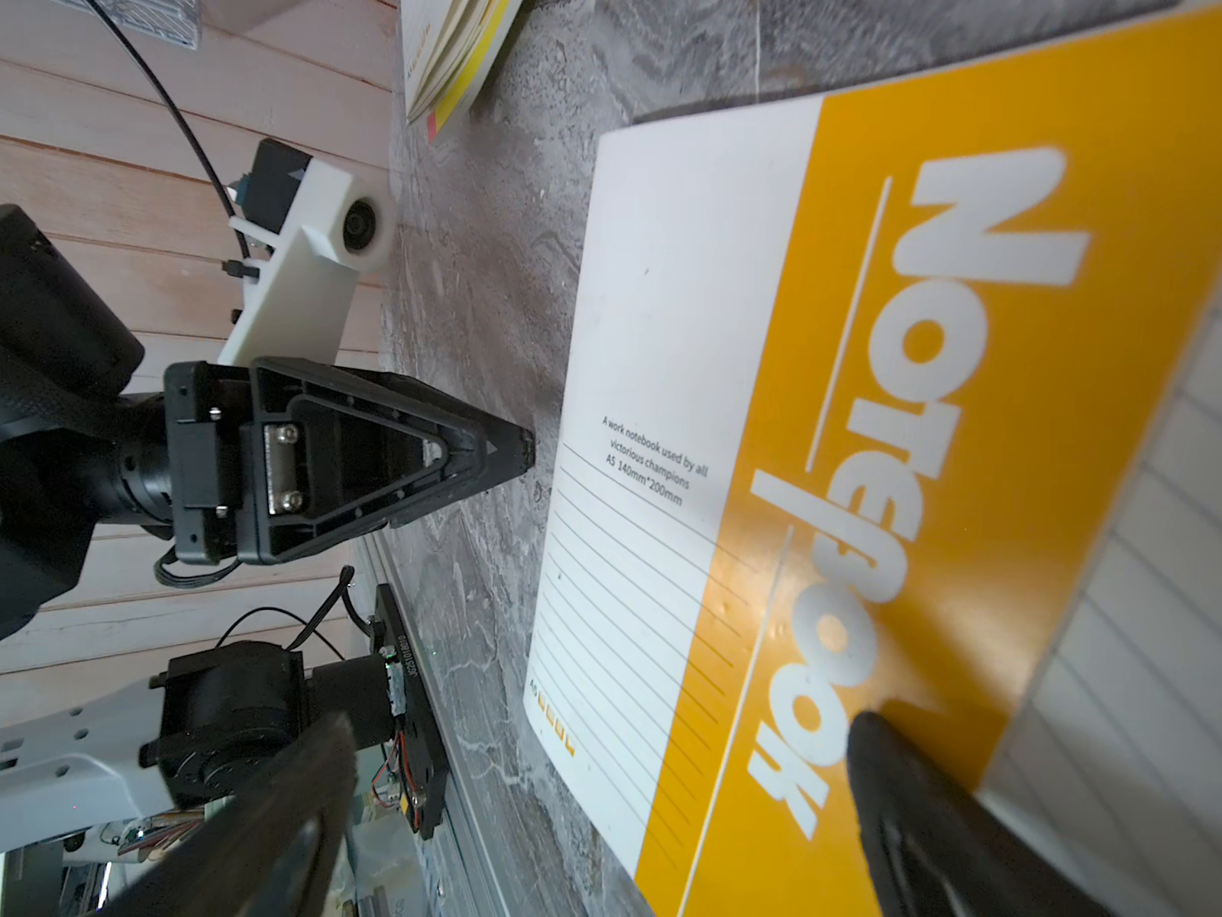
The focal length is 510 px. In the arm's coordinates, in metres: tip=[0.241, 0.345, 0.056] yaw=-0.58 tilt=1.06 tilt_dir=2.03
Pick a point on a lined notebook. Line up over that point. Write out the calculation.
Lined notebook: pixel (913, 494)
Where the gripper would land: (757, 689)
Error right in the picture ~ 0.034 m
Error up in the picture ~ 0.044 m
Picture right, in the arm's axes = (cos(yaw), sin(yaw)) = (cos(-0.58), sin(-0.58)) = (0.836, -0.548)
Picture up, in the arm's axes = (-sin(yaw), cos(yaw)) = (0.548, 0.836)
Move = error right * picture right + error up * picture up = 0.034 * (0.836, -0.548) + 0.044 * (0.548, 0.836) = (0.053, 0.018) m
Target = tip + move = (0.241, 0.345) + (0.053, 0.018) = (0.294, 0.363) m
Distance to move = sqrt(0.053**2 + 0.018**2) = 0.056 m
Lined up before the move (within 0.02 m)? 0.056 >= 0.02, so no
